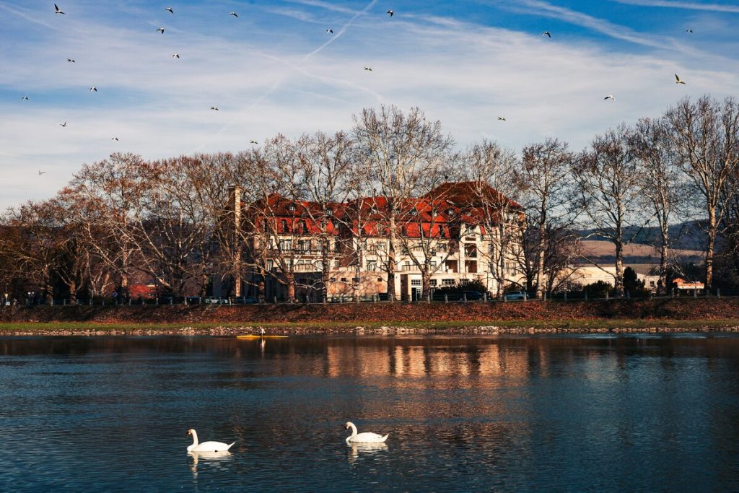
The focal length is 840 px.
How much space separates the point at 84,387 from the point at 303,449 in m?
22.0

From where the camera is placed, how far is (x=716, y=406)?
3784 centimetres

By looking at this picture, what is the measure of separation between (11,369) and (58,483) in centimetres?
3561

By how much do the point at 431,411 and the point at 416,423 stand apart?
9.59ft

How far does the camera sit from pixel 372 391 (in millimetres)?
43844

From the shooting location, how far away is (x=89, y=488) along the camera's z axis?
24.3 m

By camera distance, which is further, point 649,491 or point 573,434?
point 573,434

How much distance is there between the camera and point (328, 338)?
7969cm

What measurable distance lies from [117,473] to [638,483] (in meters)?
15.7

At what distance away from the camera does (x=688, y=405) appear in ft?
126

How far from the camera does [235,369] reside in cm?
5541

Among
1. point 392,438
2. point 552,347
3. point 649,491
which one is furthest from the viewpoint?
point 552,347

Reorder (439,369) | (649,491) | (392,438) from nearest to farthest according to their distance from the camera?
(649,491) → (392,438) → (439,369)

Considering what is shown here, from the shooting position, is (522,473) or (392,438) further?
(392,438)

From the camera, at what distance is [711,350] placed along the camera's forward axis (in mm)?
62000

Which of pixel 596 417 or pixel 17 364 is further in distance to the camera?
pixel 17 364

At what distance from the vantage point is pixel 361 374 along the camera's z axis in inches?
2014

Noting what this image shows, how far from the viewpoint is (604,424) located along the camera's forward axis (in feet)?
111

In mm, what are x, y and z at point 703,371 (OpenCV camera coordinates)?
(19829, 7401, 50000)

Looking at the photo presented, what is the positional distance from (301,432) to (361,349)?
35291mm

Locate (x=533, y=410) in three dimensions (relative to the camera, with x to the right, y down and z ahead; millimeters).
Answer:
(7281, 7265, 37406)

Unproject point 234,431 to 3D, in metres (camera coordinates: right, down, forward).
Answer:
(-5.33, 7.31, 33.38)

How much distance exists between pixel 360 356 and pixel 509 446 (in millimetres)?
33294
